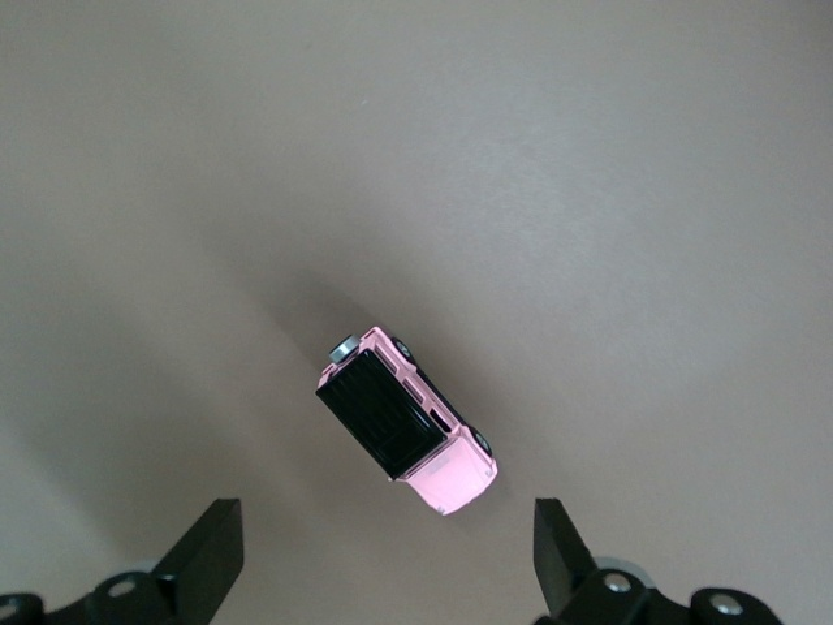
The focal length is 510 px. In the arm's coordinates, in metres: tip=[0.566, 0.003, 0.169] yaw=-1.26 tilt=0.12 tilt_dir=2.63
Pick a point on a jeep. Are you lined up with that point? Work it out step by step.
Jeep: at (406, 419)
Where the gripper would land: (424, 379)
Offset right in the picture ≈ -0.008 m
Offset up in the picture ≈ -0.016 m
Picture right, in the arm's axes = (cos(yaw), sin(yaw)) = (cos(-1.26), sin(-1.26)) = (0.306, -0.952)
Picture up, in the arm's axes = (-sin(yaw), cos(yaw)) = (0.952, 0.306)
Move = offset right × picture right + offset up × picture up = -0.008 × (0.306, -0.952) + (-0.016) × (0.952, 0.306) = (-0.018, 0.003) m
Goal = tip + move = (0.566, 0.003) + (-0.018, 0.003) = (0.548, 0.006) m
Length of the move = √((-0.018)² + 0.003²) = 0.018 m
Lined up (within 0.02 m)? 0.018 < 0.02, so yes
